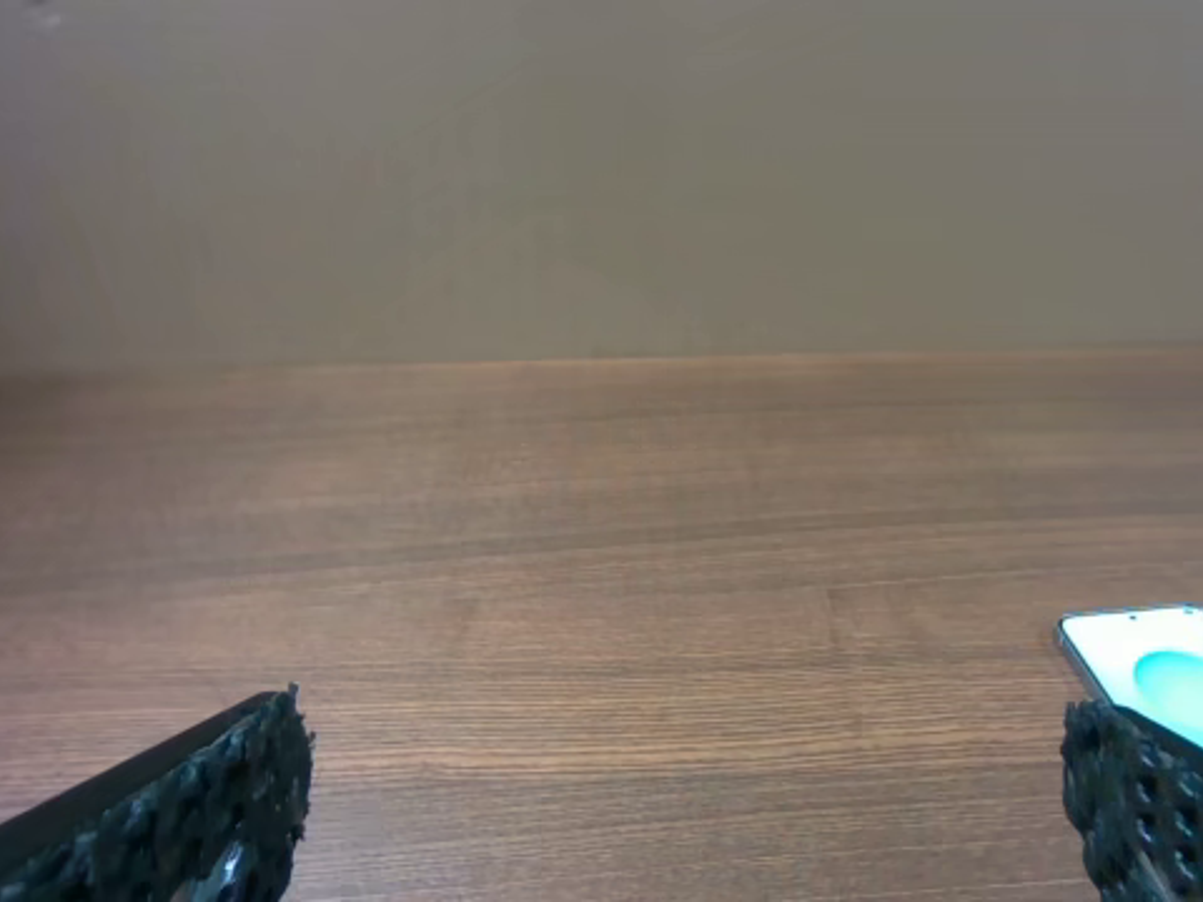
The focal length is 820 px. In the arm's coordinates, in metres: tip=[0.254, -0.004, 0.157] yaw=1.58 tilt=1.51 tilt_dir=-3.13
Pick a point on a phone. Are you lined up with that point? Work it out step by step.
Phone: pixel (1156, 655)
Spot straight below the gripper: below the image
Gap right in the image ≈ 0.187 m
Gap up in the image ≈ 0.185 m
Image right, in the arm's axes = (cos(yaw), sin(yaw)) = (cos(1.58), sin(1.58)) = (-0.009, 1.000)
Image up, in the arm's axes = (-sin(yaw), cos(yaw)) = (-1.000, -0.009)
Move = gap right × image right + gap up × image up = 0.187 × (-0.009, 1.000) + 0.185 × (-1.000, -0.009) = (-0.187, 0.185) m
Goal = tip + move = (0.254, -0.004) + (-0.187, 0.185) = (0.067, 0.181) m
Length of the move = √((-0.187)² + 0.185²) = 0.263 m
Lined up (within 0.02 m)? 0.263 ≥ 0.02, so no
